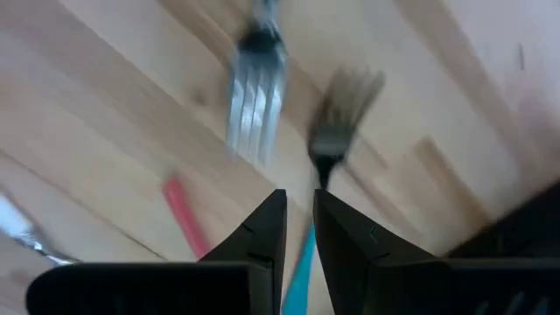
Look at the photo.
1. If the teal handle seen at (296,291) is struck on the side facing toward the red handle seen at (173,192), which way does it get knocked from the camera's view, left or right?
right
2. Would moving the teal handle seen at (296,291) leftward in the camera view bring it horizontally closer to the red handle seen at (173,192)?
yes
